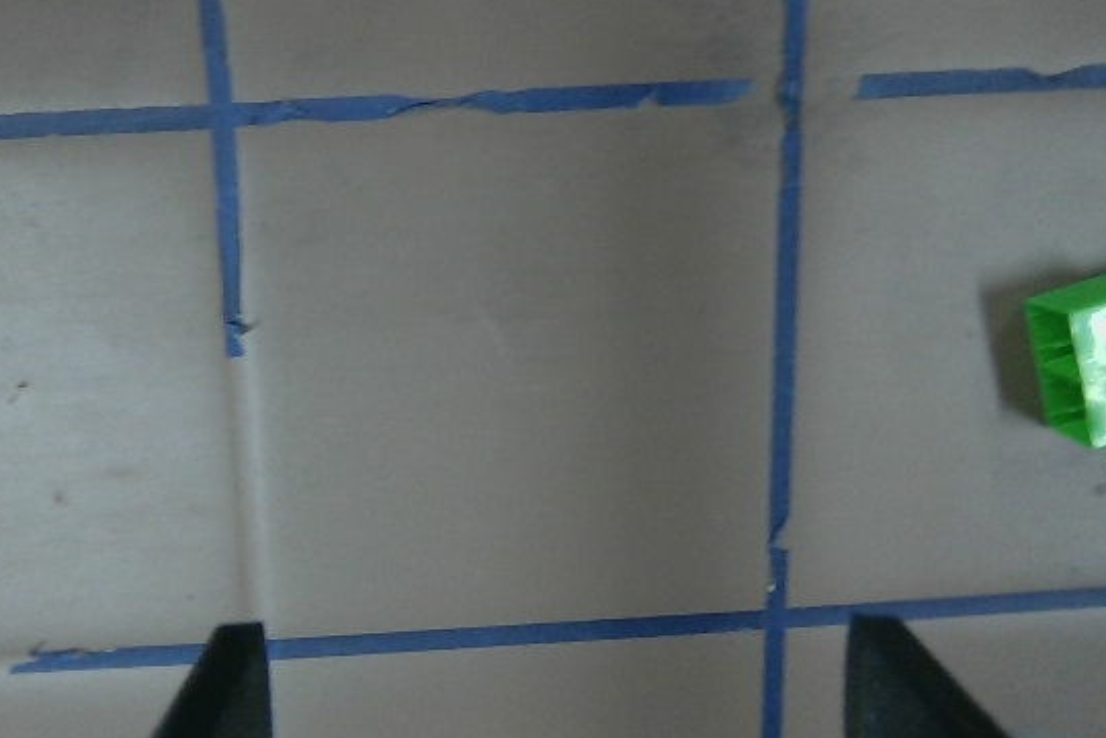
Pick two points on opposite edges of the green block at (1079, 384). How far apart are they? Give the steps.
Real size ~ 6.9 cm
Edges: (1079, 283), (1079, 441)
Apparent size = 441 - 283 = 158 px
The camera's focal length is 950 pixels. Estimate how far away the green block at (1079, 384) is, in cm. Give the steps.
Depth = focal length * real size / apparent size = 950 * 6.9 / 158 = 41.5 cm
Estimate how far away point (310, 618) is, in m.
0.435
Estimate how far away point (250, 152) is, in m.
0.398
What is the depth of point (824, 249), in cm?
41.3
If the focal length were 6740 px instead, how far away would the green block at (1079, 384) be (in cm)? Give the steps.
Depth = focal length * real size / apparent size = 6740 * 6.9 / 158 = 294.3 cm
